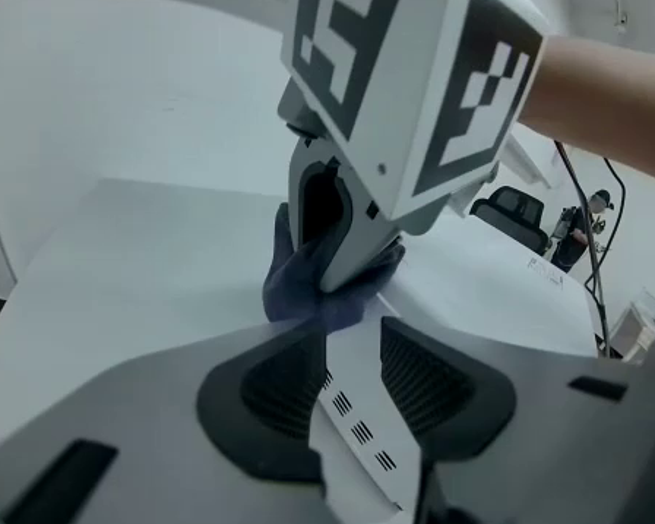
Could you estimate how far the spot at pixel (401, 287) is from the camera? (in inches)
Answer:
About 6.7 inches.
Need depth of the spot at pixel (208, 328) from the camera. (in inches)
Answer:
About 14.2 inches.
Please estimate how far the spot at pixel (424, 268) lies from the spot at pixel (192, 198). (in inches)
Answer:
About 28.6 inches.
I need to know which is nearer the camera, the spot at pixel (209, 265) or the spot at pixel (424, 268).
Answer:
The spot at pixel (424, 268).
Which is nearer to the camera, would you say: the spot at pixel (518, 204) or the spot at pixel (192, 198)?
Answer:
The spot at pixel (192, 198).
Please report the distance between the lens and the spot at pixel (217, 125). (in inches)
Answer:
About 23.5 inches.
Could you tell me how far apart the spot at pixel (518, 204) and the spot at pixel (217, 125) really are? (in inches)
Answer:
About 60.4 inches.
